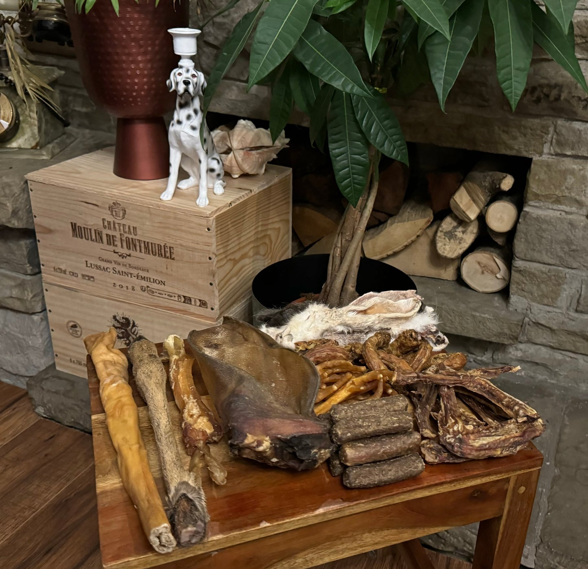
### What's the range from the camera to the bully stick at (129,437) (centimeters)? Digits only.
113.1

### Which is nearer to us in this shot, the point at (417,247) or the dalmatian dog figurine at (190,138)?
dalmatian dog figurine at (190,138)

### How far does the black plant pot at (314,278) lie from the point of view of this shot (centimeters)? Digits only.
161.7

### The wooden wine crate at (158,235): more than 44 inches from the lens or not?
Yes.

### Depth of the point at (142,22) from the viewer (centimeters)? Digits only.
144.7

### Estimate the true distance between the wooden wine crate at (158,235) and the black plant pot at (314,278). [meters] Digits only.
0.280

